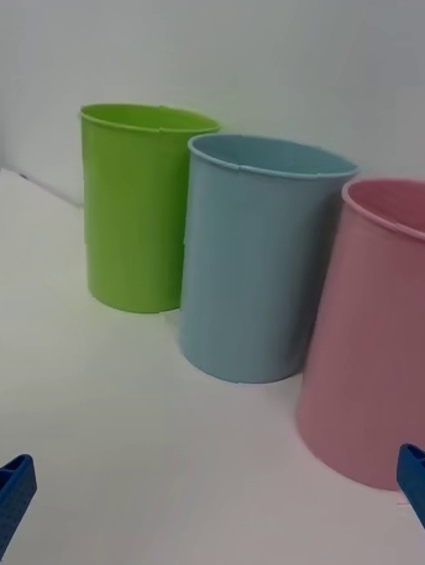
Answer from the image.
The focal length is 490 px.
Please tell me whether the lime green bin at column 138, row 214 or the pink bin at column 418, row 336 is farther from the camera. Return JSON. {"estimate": "lime green bin"}
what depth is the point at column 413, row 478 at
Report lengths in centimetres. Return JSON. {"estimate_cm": 12.5}
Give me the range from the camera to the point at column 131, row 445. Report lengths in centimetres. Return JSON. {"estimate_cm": 40.9}
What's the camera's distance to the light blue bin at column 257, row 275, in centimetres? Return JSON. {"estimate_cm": 45.0}
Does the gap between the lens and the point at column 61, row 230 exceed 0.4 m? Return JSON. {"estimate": true}
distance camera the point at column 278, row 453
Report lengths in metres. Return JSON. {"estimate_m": 0.421}
